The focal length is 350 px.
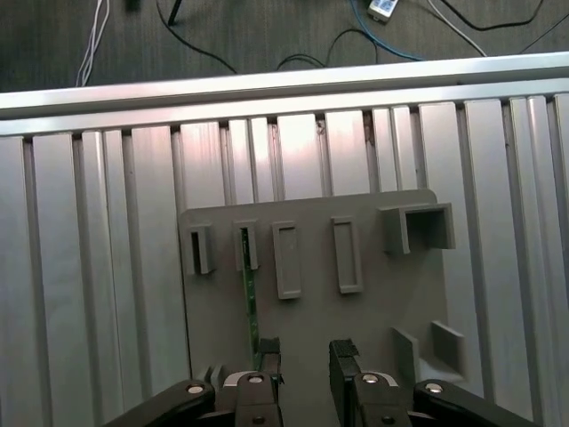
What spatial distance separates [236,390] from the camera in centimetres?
10.6

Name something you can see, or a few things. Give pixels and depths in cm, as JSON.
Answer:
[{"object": "grey tray", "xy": [391, 303], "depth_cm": 28.0}, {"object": "ram", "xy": [249, 303], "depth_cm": 25.7}]

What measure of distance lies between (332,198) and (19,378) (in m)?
0.287

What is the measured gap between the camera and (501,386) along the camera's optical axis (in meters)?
0.288

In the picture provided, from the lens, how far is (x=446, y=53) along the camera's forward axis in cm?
115.9

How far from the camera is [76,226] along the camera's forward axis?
0.282 m

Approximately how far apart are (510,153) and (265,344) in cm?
27.7

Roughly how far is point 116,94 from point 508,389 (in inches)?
15.86

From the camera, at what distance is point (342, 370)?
4.80 inches

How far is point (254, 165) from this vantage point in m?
0.290

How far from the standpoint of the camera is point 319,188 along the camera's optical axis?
0.947ft

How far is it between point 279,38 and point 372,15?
0.318 metres

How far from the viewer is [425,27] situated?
1.154m

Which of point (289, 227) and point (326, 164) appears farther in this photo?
point (326, 164)

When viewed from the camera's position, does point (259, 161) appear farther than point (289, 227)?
Yes

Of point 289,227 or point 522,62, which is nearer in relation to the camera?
point 289,227

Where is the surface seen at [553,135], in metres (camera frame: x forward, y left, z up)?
(0.301, -0.234, 0.072)

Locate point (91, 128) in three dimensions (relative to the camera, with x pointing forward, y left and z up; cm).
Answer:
(28.5, 15.7, 7.4)
